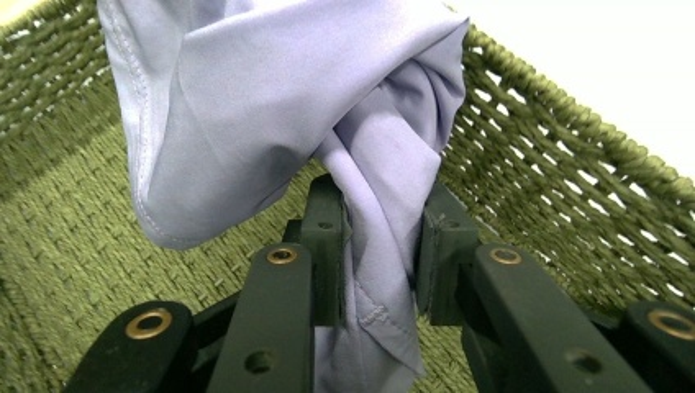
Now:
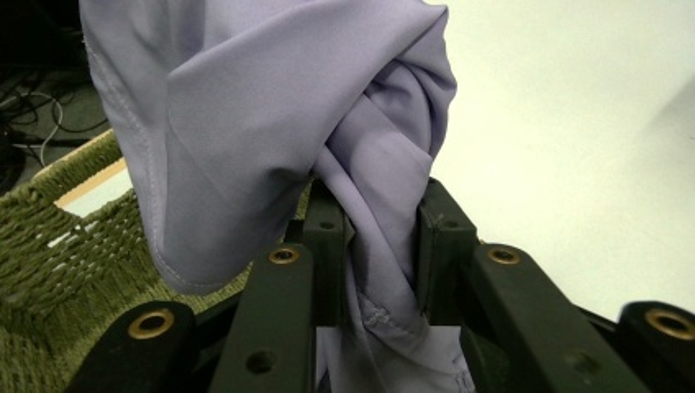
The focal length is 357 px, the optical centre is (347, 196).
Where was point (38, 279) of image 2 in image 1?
out of view
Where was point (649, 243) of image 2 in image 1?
[670, 100]
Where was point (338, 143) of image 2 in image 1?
moved
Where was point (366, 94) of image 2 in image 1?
moved
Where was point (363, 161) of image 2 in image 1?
moved
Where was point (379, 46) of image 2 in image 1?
moved
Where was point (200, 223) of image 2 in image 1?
moved
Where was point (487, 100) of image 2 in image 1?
out of view
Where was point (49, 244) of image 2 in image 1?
out of view
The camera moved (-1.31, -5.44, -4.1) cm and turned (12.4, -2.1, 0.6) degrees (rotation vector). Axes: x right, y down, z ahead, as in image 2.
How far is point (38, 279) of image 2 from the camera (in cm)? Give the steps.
Match in image 1: out of view, so can't triangulate
Depth by eye: about 26.5 cm
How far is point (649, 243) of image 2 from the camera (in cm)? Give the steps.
Match in image 1: (670, 100)
Lens distortion: small
Corrected for the turn = (670, 100) rotated by (-12.4, 2.1, -0.6) degrees = (682, 174)
Shift in y = 174 - 243 = -69 px
Pixels from centre = 174 - 196 = -22 px
Depth = (focal length * move down - pixels from centre * move ahead) / shift = (357 * (-5.44) - (-22) * (-4.1)) / (-69) = (-1942.08 - 90.2) / (-69) = -2032.28 / (-69) = 29.5 cm
